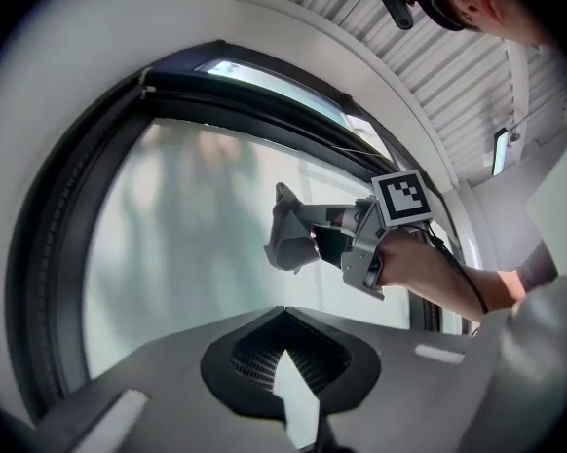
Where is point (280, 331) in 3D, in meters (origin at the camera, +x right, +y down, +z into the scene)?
(-0.002, 0.074, 0.090)

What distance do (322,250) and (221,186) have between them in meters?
0.210

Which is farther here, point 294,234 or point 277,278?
point 277,278

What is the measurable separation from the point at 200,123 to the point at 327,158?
0.361 metres

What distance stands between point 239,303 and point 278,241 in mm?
112

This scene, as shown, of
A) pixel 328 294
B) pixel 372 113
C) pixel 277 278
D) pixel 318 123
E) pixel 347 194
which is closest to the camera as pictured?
pixel 277 278

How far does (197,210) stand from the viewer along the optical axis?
0.723ft

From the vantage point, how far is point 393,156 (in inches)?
22.99

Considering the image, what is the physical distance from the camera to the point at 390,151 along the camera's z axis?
601 millimetres

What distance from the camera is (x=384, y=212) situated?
0.141 meters

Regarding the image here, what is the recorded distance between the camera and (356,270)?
0.164 metres

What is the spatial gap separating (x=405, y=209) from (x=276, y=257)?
0.540 ft

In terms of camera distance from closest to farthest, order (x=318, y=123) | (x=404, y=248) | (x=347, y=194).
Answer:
(x=404, y=248), (x=318, y=123), (x=347, y=194)

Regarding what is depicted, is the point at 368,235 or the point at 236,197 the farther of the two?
the point at 236,197

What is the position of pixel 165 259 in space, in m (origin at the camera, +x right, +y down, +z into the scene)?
(-0.170, 0.046, 0.174)

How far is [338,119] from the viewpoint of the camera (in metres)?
0.763

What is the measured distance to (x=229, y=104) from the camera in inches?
9.43

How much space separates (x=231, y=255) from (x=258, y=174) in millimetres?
178

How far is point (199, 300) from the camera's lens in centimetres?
17.5

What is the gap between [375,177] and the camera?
0.156 metres

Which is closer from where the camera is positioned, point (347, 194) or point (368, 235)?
point (368, 235)

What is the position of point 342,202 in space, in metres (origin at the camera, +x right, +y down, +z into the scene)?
(0.164, -0.069, 0.394)

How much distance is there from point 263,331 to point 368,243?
136 millimetres
